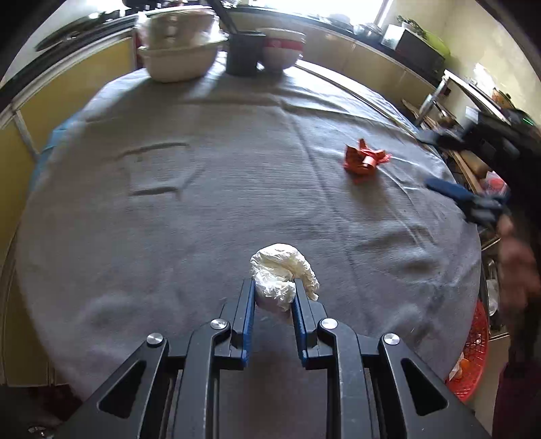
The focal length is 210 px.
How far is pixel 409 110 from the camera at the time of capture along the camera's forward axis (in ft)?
3.213

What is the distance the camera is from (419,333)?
0.534ft

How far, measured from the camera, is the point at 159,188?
18.2 centimetres

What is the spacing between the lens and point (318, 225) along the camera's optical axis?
19.9 cm

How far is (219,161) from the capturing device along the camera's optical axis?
21.2 cm

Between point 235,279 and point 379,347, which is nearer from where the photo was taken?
point 379,347

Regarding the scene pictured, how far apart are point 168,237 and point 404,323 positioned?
0.794 feet

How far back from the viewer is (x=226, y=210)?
0.186 metres

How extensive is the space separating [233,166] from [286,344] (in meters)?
0.178

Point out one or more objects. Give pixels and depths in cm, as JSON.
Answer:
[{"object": "crumpled white wad", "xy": [282, 275], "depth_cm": 12.3}, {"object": "grey-clothed desk", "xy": [203, 209], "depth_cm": 18.1}]

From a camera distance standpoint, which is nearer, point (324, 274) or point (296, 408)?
point (296, 408)

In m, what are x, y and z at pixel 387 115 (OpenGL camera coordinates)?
(0.295, 0.292, -0.402)

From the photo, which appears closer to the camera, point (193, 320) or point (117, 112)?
point (193, 320)

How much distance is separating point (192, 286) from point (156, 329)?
0.149ft

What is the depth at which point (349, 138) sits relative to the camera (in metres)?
0.290

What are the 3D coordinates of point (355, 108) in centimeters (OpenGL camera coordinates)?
(18.7, 27.1, -36.9)

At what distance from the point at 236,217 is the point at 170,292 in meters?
0.086

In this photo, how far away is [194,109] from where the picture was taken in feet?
0.839
